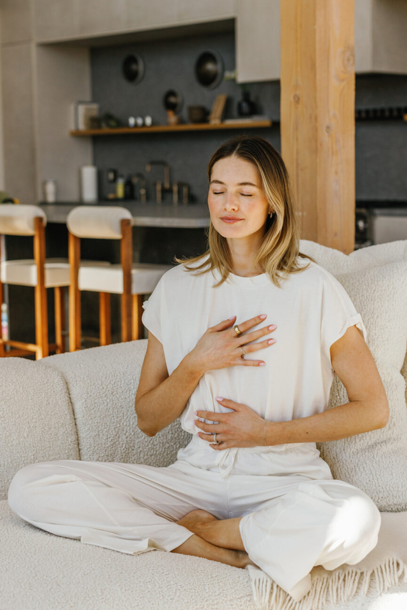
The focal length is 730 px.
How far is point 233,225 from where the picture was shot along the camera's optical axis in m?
1.54

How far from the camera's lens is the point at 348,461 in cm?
168

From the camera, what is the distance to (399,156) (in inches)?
193

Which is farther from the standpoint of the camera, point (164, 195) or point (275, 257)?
point (164, 195)

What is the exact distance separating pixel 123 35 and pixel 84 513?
4.90 meters

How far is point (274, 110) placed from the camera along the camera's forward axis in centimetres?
538

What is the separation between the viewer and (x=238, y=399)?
1.55 metres

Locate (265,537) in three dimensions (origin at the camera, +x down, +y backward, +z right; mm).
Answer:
(424, -1330, 113)

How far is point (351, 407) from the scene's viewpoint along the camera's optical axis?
1.49 metres

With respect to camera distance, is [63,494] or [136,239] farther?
[136,239]

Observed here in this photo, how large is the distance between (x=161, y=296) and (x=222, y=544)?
57cm

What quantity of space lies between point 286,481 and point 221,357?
29 cm

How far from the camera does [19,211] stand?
12.5ft

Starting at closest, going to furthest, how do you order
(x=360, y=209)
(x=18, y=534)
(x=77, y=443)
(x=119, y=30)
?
(x=18, y=534) → (x=77, y=443) → (x=360, y=209) → (x=119, y=30)

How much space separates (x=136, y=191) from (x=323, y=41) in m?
4.06

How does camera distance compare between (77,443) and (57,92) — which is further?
(57,92)

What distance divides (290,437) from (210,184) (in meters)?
0.57

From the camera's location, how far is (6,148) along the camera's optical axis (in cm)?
607

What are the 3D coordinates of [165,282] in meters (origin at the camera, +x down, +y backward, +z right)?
(-0.05, -1.69, -0.09)

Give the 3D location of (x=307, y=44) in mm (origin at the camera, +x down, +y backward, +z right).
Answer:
(-808, -2260, 323)

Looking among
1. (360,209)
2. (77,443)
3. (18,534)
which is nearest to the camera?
(18,534)

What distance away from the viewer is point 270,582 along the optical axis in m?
1.29

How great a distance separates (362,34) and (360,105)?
66 centimetres
